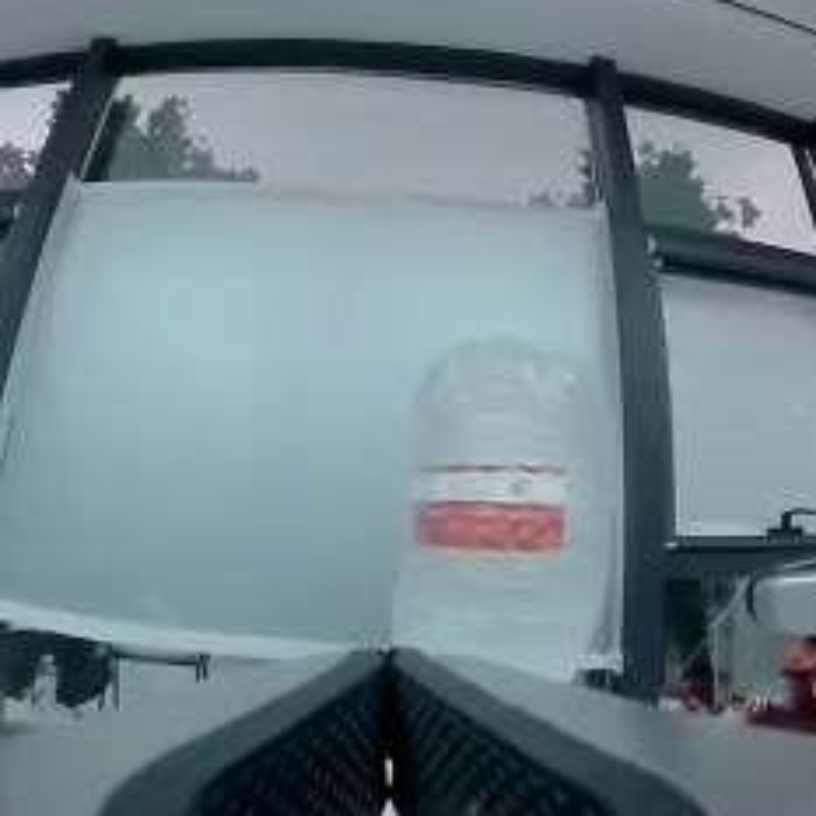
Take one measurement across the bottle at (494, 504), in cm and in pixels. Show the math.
Physical size ≈ 24.3 cm
Opposite edges: (416, 496), (611, 517)
Size in pixels = √((611 - 416)² + (517 - 496)²) = 196 px
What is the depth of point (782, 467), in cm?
122.2
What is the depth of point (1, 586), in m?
1.151
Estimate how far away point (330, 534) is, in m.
1.197
